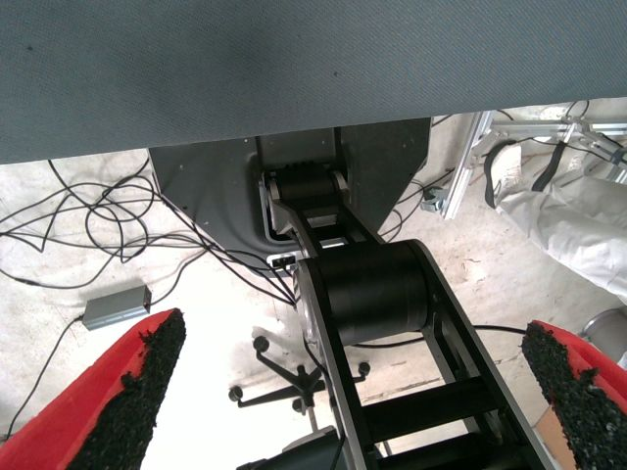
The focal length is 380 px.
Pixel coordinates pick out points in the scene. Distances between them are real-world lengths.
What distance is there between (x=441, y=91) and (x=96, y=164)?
109.0 centimetres

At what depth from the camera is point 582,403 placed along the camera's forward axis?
75 mm

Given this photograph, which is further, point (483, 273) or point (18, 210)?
point (483, 273)

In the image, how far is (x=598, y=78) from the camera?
0.620ft

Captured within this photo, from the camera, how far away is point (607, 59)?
0.602 ft

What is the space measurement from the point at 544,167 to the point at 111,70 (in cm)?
156.8

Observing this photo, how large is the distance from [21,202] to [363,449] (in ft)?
3.773

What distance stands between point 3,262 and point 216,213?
2.573 ft

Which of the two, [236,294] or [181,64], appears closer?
[181,64]

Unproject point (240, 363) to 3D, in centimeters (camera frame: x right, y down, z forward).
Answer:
(-36.1, 56.7, 172.5)

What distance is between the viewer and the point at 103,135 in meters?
0.147

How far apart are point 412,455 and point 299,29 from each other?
1.359 feet

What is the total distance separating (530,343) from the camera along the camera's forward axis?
95 mm

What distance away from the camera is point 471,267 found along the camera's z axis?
1716mm

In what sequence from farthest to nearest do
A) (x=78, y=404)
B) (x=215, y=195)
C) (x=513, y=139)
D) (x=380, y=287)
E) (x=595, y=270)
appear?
(x=513, y=139), (x=595, y=270), (x=215, y=195), (x=380, y=287), (x=78, y=404)

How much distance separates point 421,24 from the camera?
153mm

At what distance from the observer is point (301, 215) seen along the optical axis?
0.696m

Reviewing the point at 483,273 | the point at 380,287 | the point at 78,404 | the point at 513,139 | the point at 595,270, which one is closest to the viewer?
the point at 78,404

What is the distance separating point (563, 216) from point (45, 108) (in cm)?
128.5

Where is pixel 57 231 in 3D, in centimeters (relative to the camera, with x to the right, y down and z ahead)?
(-77.9, -2.2, 111.8)

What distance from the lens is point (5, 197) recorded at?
3.349 ft

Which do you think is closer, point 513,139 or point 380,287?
point 380,287

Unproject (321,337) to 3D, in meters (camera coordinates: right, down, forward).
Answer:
(0.002, 0.106, 0.411)
